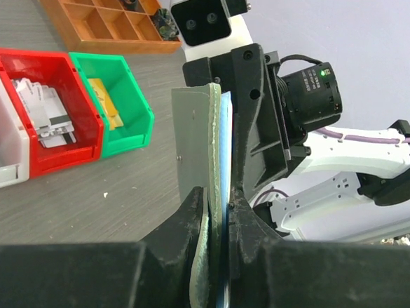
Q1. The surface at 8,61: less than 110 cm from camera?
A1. Yes

